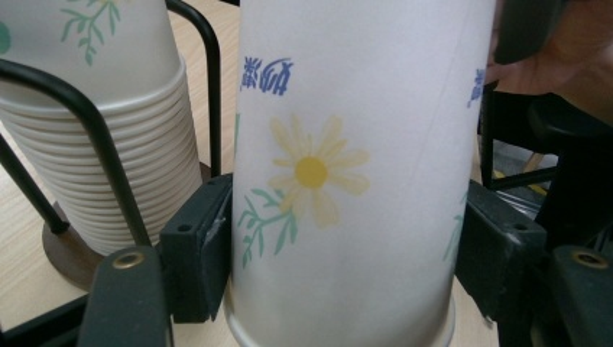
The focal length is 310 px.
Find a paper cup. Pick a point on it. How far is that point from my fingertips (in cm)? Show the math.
Where the fingertips would meet: pixel (333, 194), depth ≈ 11.4 cm
Paper cup: pixel (360, 83), depth ≈ 5.3 cm
Ahead = object depth - fingertip depth = 5.3 - 11.4 = -6.1 cm
Right of the fingertips ≈ -0.1 cm
Down from the fingertips ≈ -2.3 cm
Distance = sqrt(ahead^2 + right^2 + down^2) = sqrt((-6.1)^2 + (-0.1)^2 + (-2.3)^2) = 6.5 cm
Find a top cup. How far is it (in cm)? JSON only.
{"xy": [99, 42], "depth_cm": 10.0}
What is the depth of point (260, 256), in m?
0.07
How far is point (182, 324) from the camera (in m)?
0.17
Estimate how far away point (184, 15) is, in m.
0.14
